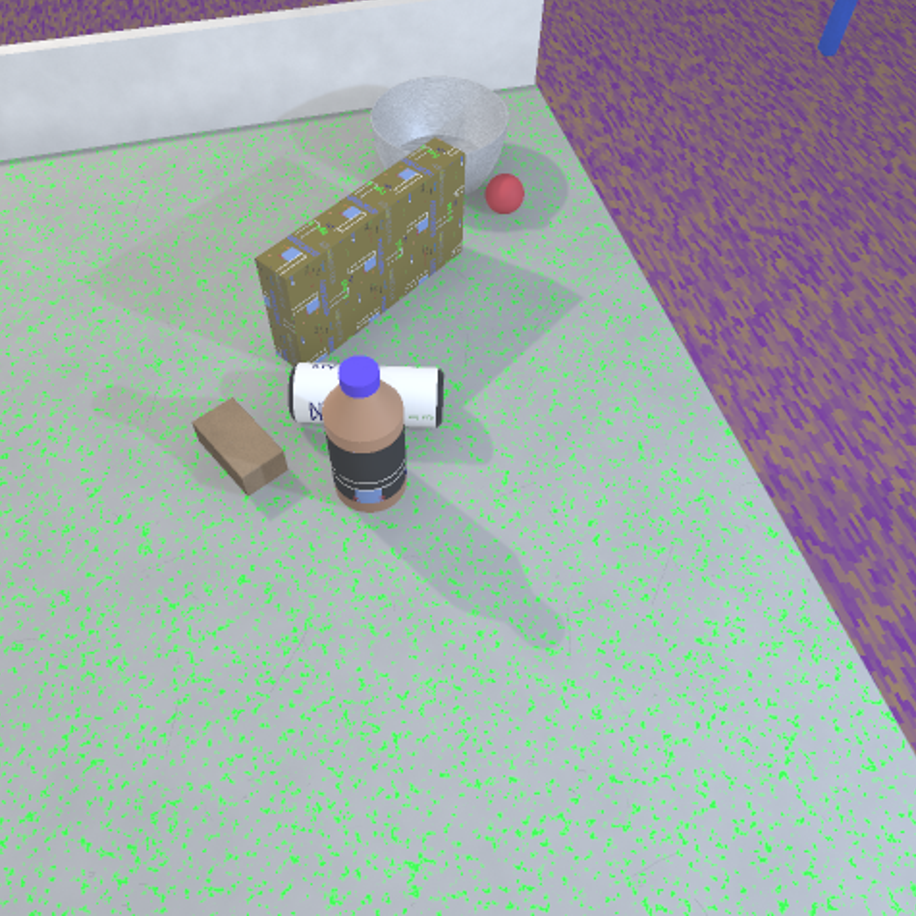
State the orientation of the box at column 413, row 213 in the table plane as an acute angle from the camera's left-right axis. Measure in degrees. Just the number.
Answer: 49
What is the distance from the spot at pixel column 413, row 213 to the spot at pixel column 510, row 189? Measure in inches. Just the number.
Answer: 6.3
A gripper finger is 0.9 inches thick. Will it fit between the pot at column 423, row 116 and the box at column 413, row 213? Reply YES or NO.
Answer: YES
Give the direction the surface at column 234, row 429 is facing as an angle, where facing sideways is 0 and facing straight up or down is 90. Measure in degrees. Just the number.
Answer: 90
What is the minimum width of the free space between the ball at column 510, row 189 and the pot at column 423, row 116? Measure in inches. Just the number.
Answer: 0.5
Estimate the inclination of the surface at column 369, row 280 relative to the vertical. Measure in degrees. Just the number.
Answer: 0
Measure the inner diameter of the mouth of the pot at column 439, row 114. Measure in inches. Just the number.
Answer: 5.8
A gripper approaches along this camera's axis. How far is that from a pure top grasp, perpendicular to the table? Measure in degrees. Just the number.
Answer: 35
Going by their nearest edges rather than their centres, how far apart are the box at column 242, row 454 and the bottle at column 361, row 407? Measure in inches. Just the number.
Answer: 1.7
